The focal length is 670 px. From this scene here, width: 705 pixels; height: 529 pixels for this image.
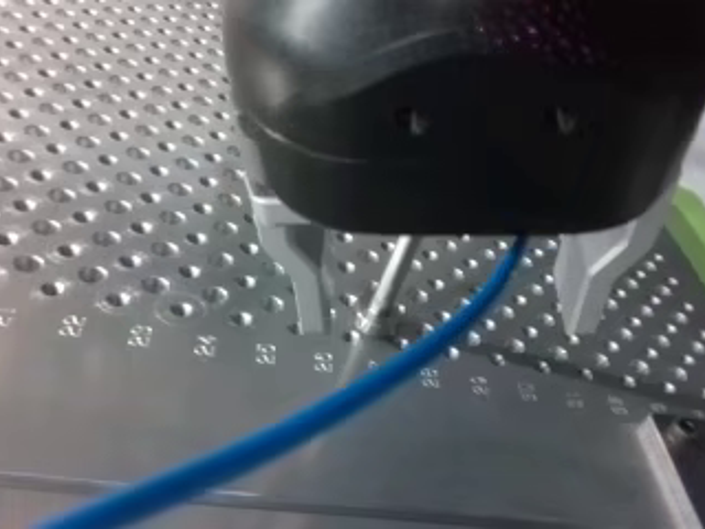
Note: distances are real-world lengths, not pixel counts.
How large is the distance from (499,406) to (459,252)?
0.090 meters

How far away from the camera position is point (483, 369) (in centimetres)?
25.2

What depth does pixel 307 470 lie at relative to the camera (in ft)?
0.647

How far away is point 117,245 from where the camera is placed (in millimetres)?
248

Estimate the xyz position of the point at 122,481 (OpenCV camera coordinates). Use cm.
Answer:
(-6.1, 5.7, 18.0)

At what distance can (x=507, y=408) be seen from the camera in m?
0.240

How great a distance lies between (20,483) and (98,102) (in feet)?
0.644

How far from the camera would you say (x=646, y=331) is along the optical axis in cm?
30.3

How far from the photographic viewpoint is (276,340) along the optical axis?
0.234 meters

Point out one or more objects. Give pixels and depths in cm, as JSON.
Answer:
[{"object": "upright post", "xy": [393, 274], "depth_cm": 23.7}]

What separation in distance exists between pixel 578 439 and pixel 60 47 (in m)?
0.304

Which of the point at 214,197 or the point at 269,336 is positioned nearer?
the point at 269,336

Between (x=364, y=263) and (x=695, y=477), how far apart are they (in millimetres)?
150

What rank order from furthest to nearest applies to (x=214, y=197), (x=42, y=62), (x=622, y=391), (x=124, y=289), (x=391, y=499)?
(x=42, y=62) > (x=214, y=197) > (x=622, y=391) > (x=124, y=289) > (x=391, y=499)

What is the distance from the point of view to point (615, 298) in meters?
0.317

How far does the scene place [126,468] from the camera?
0.601 feet

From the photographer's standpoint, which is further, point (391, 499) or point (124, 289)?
point (124, 289)

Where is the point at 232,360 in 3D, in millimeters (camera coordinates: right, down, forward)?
(-39, 31, 222)
